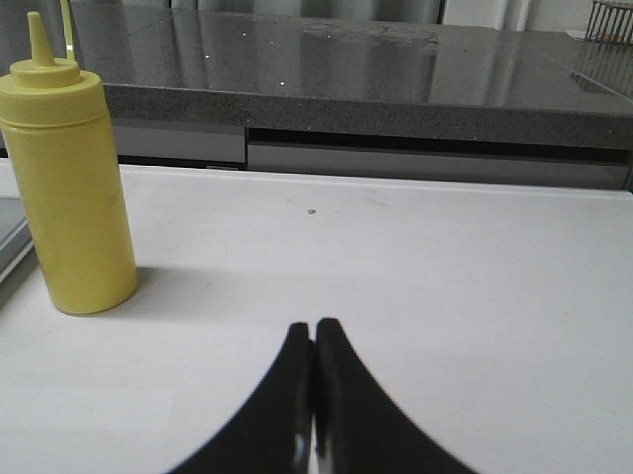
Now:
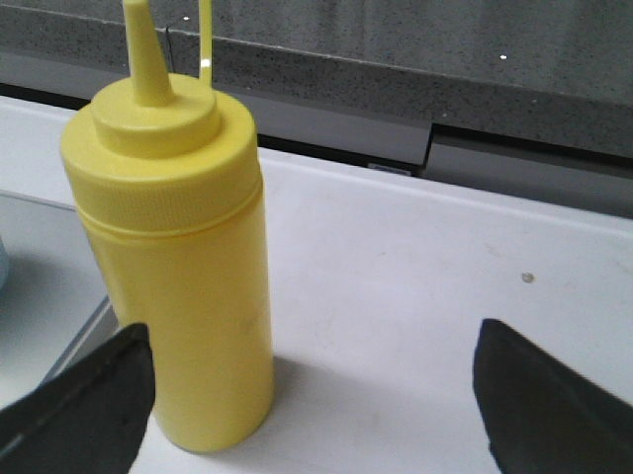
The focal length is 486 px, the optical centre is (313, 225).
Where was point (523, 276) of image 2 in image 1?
[309, 211]
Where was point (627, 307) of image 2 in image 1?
[370, 218]
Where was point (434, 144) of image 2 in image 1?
[249, 145]
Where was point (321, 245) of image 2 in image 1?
[171, 211]
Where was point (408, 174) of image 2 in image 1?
[236, 169]
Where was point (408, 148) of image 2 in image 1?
[233, 151]
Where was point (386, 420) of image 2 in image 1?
[215, 284]
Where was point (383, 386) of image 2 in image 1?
[213, 271]
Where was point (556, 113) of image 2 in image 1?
[314, 111]
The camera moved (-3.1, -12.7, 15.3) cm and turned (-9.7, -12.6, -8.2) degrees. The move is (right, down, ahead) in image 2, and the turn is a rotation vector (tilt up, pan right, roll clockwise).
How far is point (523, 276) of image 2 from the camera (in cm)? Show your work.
Match in image 1: (309, 211)
Lens distortion: small
Without the rotation = (309, 211) rotated by (9.7, 12.6, 8.2) degrees = (427, 134)
Shift in y = 134 - 276 = -142 px
Pixels from centre = 134 - 225 = -91 px
Depth = (focal length * move down - pixels from centre * move ahead) / shift = (486 * (-12.7) - (-91) * 15.3) / (-142) = (-6172.2 - (-1392.3)) / (-142) = -4779.9 / (-142) = 33.7 cm
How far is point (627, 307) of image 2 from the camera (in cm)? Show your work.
Match in image 1: (370, 218)
Lens distortion: small
Without the rotation = (370, 218) rotated by (9.7, 12.6, 8.2) degrees = (491, 149)
Shift in y = 149 - 307 = -158 px
Pixels from centre = 149 - 225 = -76 px
Depth = (focal length * move down - pixels from centre * move ahead) / shift = (486 * (-12.7) - (-76) * 15.3) / (-158) = (-6172.2 - (-1162.8)) / (-158) = -5009.4 / (-158) = 31.7 cm
